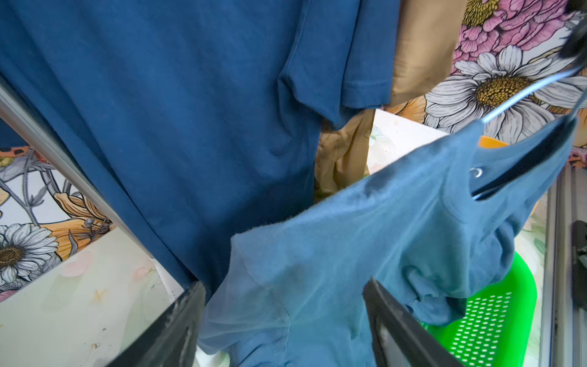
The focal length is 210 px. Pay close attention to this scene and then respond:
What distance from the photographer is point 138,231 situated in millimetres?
255

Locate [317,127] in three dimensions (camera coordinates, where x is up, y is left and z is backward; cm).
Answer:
(6.2, -3.9, -26.9)

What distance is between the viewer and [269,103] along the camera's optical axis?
0.847ft

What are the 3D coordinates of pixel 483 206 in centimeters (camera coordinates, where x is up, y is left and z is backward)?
(-2.6, -18.6, -19.5)

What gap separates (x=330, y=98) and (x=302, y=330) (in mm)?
234

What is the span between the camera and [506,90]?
562 mm

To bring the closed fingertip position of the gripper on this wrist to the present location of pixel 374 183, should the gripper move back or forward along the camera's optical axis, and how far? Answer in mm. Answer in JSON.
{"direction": "forward", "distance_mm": 34}

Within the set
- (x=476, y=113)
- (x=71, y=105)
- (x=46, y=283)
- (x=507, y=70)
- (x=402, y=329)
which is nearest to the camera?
(x=402, y=329)

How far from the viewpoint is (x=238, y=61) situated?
224 millimetres

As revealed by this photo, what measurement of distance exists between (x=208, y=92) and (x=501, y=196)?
32.3cm

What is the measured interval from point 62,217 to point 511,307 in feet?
2.431

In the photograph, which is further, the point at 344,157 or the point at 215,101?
the point at 344,157

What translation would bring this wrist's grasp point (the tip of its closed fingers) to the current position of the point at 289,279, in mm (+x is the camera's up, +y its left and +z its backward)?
(-19, -2, -55)

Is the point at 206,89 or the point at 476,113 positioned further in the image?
the point at 476,113

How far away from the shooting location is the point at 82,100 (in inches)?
7.58

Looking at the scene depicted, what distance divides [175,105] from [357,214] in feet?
0.721

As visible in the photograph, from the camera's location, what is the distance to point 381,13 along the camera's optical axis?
0.180m

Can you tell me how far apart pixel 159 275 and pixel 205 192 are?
8.93 inches

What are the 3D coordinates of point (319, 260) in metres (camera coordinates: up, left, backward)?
(-0.055, -0.023, -0.146)

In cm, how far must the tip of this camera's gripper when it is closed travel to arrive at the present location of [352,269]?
9.5

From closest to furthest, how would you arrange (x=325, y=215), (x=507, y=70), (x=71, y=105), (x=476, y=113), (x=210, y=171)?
(x=325, y=215), (x=71, y=105), (x=210, y=171), (x=507, y=70), (x=476, y=113)

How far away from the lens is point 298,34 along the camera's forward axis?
7.64 inches

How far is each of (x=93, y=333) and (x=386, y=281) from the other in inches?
18.18

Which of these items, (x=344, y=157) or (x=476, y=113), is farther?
(x=476, y=113)

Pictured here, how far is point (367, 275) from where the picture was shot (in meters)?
0.177

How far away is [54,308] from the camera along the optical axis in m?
0.361

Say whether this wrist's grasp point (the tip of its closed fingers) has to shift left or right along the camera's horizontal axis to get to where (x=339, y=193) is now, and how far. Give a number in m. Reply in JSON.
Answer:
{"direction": "right", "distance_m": 0.033}
